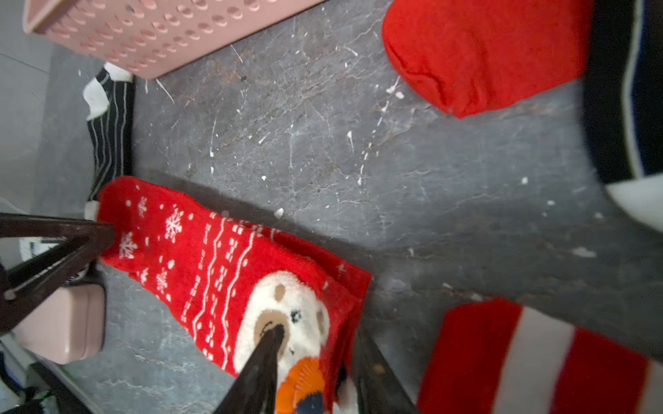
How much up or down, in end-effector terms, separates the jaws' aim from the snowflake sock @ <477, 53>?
Up 9.9 cm

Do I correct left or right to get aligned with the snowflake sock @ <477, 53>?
Right

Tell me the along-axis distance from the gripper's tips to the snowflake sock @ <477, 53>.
~5.5 cm

